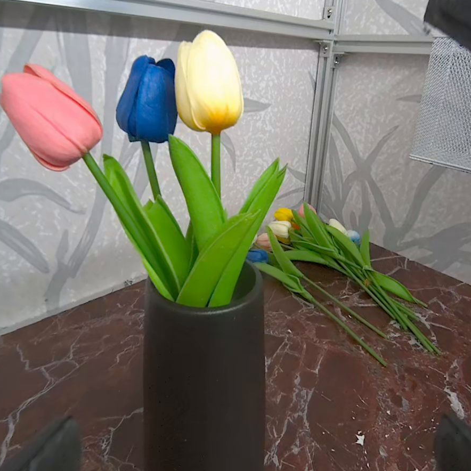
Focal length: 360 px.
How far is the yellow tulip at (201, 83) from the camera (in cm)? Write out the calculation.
Actual size ≈ 3.3 cm
Edges: (175, 86), (240, 79)
Apparent size = sqrt((240 - 175)^2 + (86 - 79)^2) = 65 px
Distance from the camera = focal length * actual size / apparent size = 360 * 3.3 / 65 = 18.3 cm
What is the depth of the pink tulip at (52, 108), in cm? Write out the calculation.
Actual size ≈ 3.2 cm
Edges: (18, 134), (75, 93)
Apparent size = sqrt((75 - 18)^2 + (134 - 93)^2) = 70 px
Distance from the camera = focal length * actual size / apparent size = 360 * 3.2 / 70 = 16.5 cm
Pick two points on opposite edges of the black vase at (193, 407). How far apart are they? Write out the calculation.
Actual size ≈ 8.0 cm
Edges: (144, 407), (264, 407)
Apparent size = 264 - 144 = 120 px
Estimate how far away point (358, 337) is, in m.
0.503
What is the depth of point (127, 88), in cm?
19.8
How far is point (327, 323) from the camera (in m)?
0.531
